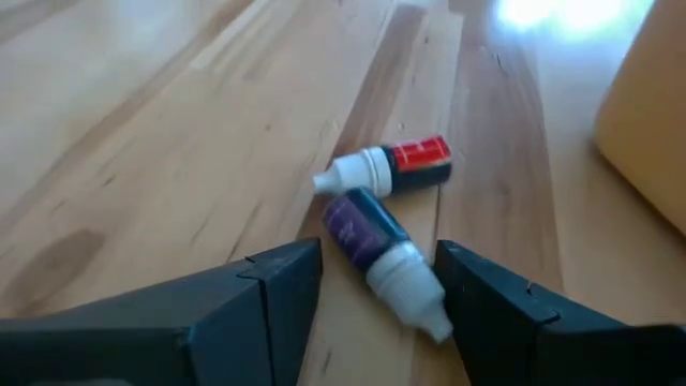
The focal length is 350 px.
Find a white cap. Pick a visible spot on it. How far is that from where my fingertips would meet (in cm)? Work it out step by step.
Where the fingertips would meet: at (383, 253), depth ~ 10.9 cm
White cap: at (401, 278), depth ~ 9.4 cm
Ahead = object depth - fingertip depth = 9.4 - 10.9 = -1.5 cm
Right of the fingertips ~ 0.4 cm
Down from the fingertips ~ 0.4 cm
Total distance = sqrt(ahead**2 + right**2 + down**2) = sqrt((-1.5)**2 + 0.4**2 + 0.4**2) = 1.6 cm
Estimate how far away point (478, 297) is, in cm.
7.7
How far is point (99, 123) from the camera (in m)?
0.143
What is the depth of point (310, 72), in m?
0.173
